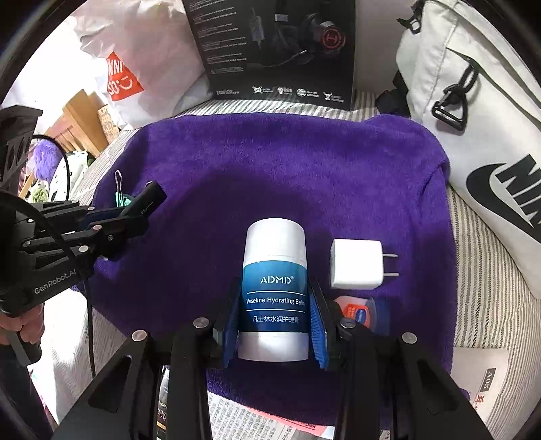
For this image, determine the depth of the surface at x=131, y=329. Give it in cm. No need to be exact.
12
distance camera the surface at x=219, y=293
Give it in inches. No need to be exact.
5
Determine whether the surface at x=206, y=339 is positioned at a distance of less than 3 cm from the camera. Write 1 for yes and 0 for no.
0
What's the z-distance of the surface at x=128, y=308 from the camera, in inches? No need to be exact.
5
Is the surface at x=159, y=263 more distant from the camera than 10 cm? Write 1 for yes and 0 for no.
1
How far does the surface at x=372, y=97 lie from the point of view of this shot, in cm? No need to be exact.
24
